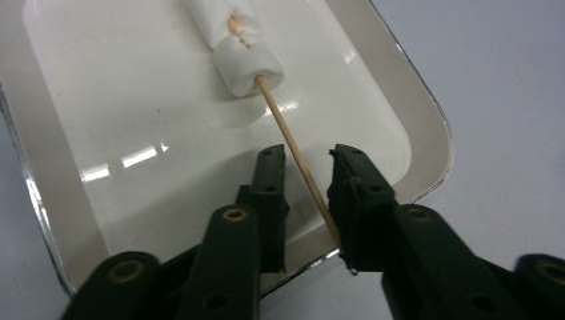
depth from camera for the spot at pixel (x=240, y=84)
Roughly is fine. 11 centimetres
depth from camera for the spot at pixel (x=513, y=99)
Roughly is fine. 18 centimetres
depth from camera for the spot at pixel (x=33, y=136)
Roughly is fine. 9 centimetres
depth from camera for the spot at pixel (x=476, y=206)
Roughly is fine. 14 centimetres
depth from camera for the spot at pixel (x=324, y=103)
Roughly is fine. 14 centimetres
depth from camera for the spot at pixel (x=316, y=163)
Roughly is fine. 12 centimetres
